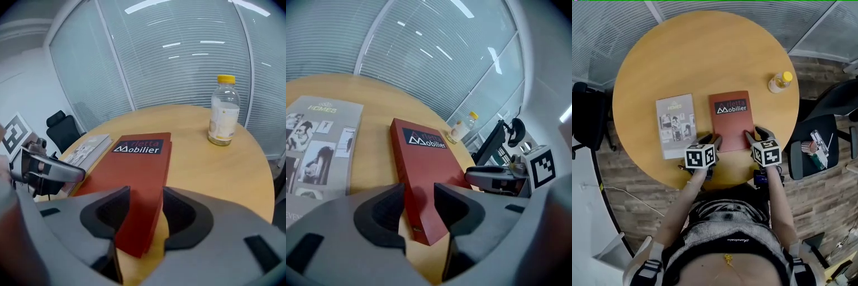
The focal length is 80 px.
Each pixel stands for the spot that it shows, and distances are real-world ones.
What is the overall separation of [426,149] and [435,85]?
0.772 metres

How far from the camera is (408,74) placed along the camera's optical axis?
554 mm

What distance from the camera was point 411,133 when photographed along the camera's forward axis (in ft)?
0.644

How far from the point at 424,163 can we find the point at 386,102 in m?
0.316

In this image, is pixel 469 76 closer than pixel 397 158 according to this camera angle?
No

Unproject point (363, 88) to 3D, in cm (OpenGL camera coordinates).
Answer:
(-30.7, 27.1, -29.5)

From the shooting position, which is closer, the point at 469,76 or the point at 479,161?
the point at 479,161

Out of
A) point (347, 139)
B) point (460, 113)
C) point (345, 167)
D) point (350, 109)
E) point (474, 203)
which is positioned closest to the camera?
point (474, 203)

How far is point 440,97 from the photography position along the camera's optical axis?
83.5 centimetres

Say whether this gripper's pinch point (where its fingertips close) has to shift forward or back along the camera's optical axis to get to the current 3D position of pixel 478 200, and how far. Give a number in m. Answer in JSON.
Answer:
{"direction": "back", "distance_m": 0.059}

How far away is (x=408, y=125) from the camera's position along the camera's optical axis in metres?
0.213

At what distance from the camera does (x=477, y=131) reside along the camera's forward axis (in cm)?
180.9

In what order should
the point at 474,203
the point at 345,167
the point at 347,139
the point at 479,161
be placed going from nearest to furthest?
the point at 474,203 → the point at 345,167 → the point at 347,139 → the point at 479,161

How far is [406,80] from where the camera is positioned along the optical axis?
588 mm

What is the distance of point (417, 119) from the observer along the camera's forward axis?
1.200 ft

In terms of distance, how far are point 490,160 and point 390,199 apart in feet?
3.521

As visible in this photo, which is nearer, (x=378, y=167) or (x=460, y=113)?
(x=378, y=167)

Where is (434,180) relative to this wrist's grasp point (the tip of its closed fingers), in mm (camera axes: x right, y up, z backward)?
(16, -14, -37)

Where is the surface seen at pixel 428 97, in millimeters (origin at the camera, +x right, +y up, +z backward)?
(-2, 456, -786)

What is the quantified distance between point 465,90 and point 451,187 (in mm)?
1112

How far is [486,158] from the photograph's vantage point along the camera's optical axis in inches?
23.67

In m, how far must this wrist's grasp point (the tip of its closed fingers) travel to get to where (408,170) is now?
0.035

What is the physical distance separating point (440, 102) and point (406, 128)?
81.5 cm

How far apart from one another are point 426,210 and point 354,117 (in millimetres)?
201

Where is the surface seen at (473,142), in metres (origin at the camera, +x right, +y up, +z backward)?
(1.105, 0.007, -2.005)

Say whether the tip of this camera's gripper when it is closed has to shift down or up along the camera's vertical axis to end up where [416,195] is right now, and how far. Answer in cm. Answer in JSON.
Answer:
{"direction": "down", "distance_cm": 2.2}

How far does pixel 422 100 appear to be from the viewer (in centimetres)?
78.7
